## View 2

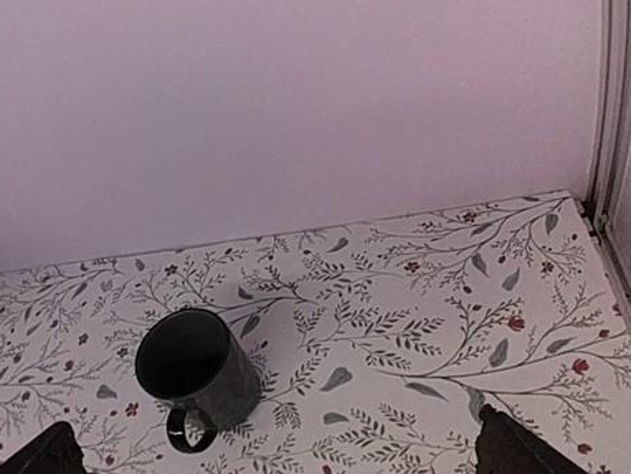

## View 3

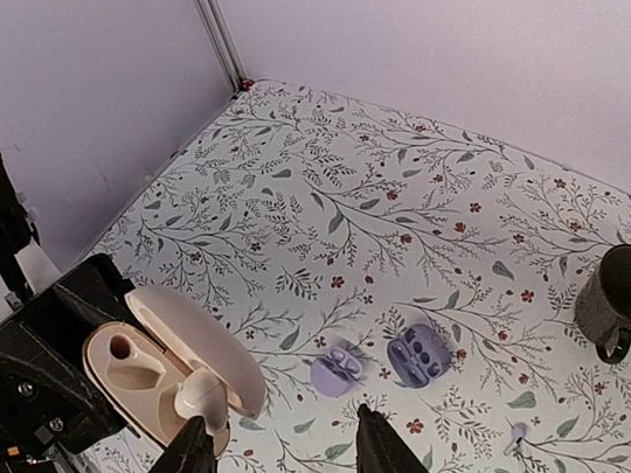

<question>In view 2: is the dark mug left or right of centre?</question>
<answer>left</answer>
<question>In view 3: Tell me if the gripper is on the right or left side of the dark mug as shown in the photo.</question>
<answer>left</answer>
